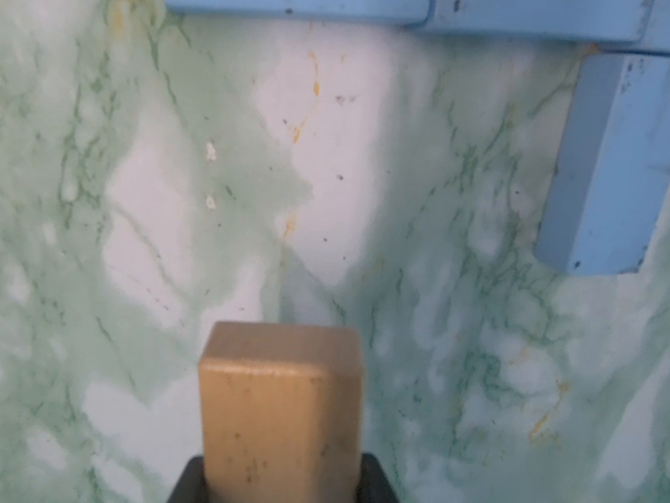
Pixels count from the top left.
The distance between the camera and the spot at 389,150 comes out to 0.133 metres.
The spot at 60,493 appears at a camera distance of 0.135 metres.
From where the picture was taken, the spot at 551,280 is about 0.173 metres away.
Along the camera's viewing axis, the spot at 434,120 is 0.135 metres out.
